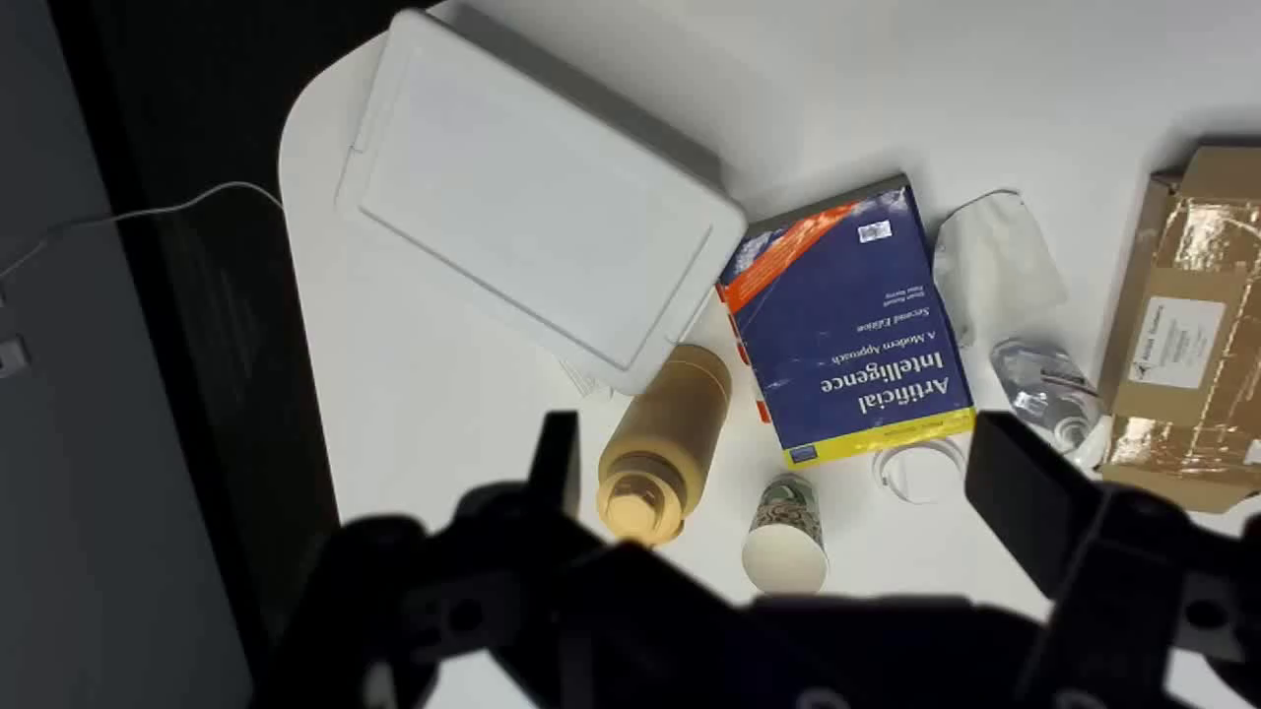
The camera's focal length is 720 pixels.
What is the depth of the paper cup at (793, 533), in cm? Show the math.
Physical size ~ 7.1 cm
Opposite edges: (748, 533), (821, 533)
Size in the image = 821 - 748 = 73 px
Distance = focal length * physical size / size in the image = 720 * 7.1 / 73 = 70.0 cm
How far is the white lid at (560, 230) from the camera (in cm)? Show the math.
Physical size ~ 32.7 cm
Opposite edges: (364, 111), (694, 311)
Size in the image = sqrt((694 - 364)**2 + (311 - 111)**2) = 386 px
Distance = focal length * physical size / size in the image = 720 * 32.7 / 386 = 61.0 cm
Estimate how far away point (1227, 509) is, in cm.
64.0
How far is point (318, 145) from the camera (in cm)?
77.2
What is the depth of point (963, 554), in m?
0.772
